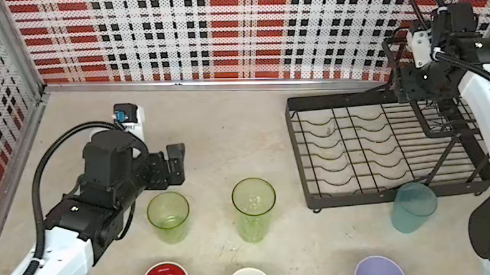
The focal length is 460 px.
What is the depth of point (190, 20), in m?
1.139
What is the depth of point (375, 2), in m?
1.101
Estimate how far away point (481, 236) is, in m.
0.582
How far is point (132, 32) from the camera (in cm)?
116.1
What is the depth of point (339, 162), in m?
1.054
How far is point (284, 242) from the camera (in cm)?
95.5
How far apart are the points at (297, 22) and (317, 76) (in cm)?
18.9
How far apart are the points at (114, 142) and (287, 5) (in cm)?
64.8
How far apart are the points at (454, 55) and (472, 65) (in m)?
0.033
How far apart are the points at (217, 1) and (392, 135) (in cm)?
53.0
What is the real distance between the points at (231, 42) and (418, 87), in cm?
53.0
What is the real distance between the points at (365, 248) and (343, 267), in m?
0.060
